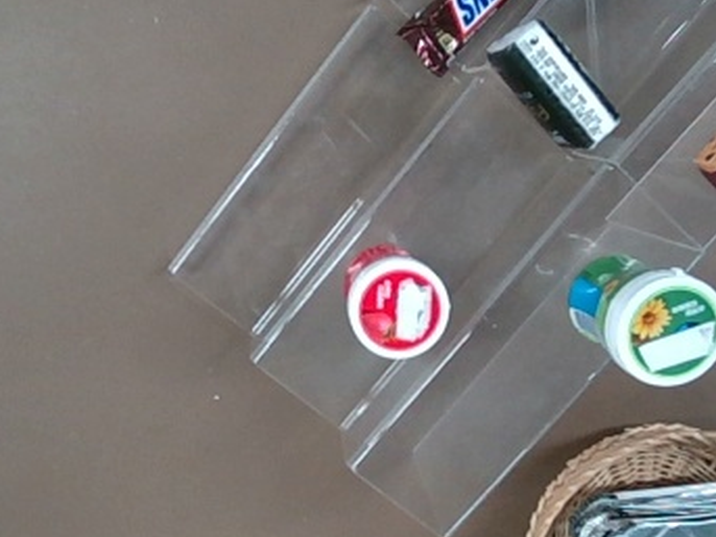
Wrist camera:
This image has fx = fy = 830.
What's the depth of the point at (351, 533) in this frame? The point at (351, 533) sits about 0.626 meters away.
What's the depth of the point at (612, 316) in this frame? The point at (612, 316) sits about 0.390 meters away.
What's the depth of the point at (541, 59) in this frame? The point at (541, 59) sits about 0.419 meters away.
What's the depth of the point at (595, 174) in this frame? The point at (595, 174) sits about 0.528 meters away.
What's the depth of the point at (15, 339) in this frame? The point at (15, 339) sits about 0.582 meters away.
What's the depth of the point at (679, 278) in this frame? The point at (679, 278) sits about 0.378 meters away.
